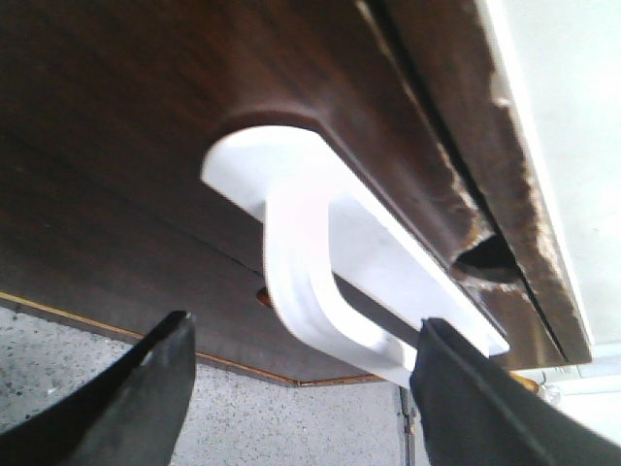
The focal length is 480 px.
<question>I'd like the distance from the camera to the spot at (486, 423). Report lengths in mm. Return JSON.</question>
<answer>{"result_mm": 79}</answer>
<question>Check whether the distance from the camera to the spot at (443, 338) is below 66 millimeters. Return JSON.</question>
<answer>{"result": false}</answer>
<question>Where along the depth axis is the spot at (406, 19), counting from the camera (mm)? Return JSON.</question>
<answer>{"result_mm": 77}</answer>
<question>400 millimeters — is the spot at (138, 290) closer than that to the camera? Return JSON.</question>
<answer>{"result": true}</answer>
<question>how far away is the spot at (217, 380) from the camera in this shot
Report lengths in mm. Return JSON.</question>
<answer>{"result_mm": 313}</answer>
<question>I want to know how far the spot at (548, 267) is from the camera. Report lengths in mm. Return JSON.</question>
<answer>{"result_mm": 161}</answer>
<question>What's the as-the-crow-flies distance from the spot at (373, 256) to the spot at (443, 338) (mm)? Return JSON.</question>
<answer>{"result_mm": 47}</answer>
